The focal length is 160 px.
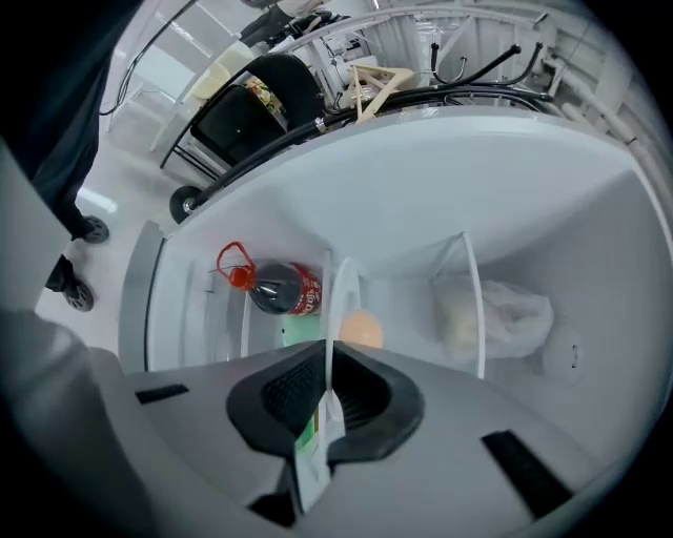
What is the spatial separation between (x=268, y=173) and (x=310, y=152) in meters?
0.04

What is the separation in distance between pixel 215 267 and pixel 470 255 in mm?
463

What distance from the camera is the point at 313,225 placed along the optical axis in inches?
7.31

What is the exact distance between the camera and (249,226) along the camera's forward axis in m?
0.18

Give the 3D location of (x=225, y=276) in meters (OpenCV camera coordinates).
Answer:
(-0.178, 0.018, 0.225)

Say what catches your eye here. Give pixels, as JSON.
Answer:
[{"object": "white bag", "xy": [500, 313]}, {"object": "egg", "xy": [361, 330]}]

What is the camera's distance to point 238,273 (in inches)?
8.45

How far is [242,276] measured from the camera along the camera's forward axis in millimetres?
218

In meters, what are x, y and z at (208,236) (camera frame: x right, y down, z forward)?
(-0.198, -0.045, 0.206)

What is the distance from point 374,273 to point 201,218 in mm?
367

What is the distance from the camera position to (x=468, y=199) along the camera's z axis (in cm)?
12.2

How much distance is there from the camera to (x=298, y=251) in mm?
260

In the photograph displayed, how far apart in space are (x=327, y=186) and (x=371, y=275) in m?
0.33

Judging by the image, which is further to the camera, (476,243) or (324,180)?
(476,243)

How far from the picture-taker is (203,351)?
28.1 cm

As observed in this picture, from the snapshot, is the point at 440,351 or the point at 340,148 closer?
the point at 340,148

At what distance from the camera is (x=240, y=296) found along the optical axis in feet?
0.92

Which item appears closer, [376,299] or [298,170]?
[298,170]
